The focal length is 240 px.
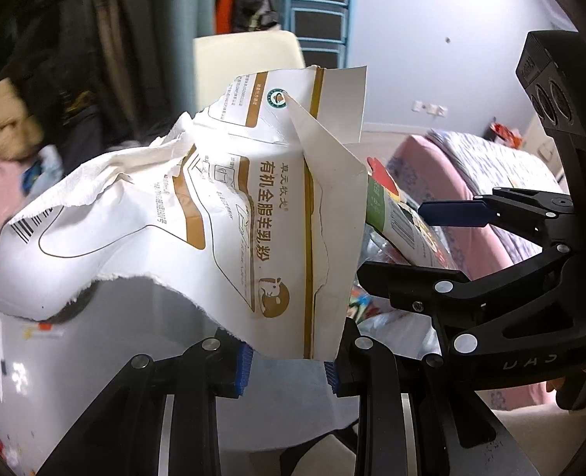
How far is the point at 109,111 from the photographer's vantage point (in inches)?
9.71

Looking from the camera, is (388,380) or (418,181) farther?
(418,181)

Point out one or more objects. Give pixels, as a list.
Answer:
- torn white milk-powder bag [226, 219]
- red-green package [401, 219]

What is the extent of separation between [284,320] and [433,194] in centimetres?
81.2

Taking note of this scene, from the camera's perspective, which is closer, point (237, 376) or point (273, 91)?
point (237, 376)

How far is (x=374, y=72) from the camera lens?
1.178m

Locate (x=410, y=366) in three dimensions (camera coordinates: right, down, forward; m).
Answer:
(0.044, 0.047, 0.072)

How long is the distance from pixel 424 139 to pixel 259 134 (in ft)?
2.802

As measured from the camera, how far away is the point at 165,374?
6.7 cm

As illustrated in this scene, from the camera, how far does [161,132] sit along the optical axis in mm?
469

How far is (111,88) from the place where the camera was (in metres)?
0.230

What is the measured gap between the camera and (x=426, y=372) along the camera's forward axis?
0.204 feet

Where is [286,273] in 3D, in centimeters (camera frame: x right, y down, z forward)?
(-0.3, 1.7, 11.3)

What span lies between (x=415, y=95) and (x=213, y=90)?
156.3cm

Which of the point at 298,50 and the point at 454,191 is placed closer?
the point at 298,50

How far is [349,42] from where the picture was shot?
90.7 centimetres

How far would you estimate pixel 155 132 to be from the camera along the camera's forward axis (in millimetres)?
451

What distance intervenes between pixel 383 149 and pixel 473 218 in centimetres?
162.2
